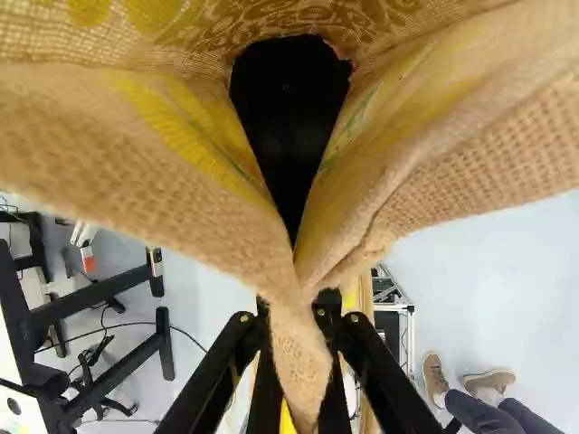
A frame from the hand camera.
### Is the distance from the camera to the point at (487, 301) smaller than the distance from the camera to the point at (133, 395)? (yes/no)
yes

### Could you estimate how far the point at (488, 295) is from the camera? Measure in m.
1.21 metres

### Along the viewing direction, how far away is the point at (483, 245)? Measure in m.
1.17 metres

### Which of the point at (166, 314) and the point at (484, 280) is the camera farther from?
the point at (166, 314)

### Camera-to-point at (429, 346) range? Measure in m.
1.31 metres

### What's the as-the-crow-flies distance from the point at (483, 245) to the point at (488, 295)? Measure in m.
0.30 metres

